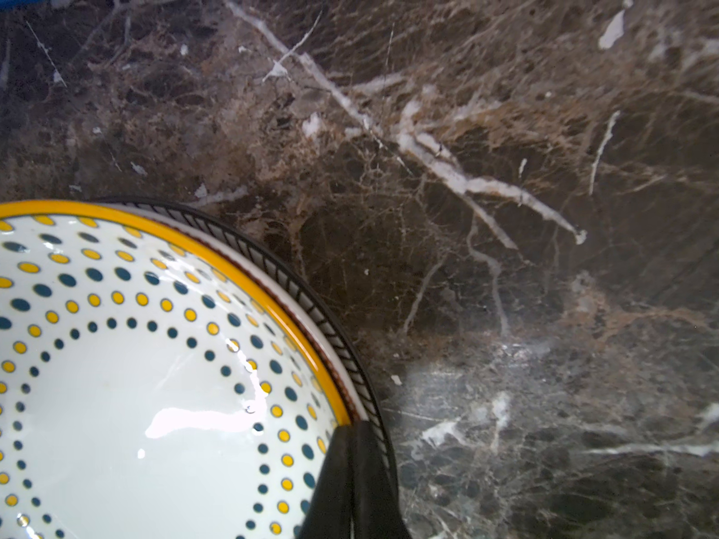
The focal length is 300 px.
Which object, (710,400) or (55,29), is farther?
(55,29)

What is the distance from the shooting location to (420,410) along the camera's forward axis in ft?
0.465

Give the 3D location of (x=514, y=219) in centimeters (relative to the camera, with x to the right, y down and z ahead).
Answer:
(6.1, -1.9, 12.1)

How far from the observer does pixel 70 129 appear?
0.151m

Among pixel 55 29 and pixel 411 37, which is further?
pixel 55 29

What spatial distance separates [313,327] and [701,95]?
0.490 feet

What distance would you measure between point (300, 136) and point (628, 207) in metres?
0.131

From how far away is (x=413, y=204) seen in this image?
12.7 cm

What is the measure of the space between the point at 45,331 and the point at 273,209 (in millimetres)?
109

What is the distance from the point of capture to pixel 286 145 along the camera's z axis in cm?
13.3

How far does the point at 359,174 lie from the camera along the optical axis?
0.424 ft

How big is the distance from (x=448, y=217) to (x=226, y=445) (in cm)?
13.4

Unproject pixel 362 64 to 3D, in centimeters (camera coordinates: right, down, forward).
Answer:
(0.1, -7.8, 12.2)

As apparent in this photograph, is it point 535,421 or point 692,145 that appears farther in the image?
point 535,421

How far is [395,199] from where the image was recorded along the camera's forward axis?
12.8cm

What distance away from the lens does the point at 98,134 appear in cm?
14.9

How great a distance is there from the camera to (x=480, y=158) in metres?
0.120
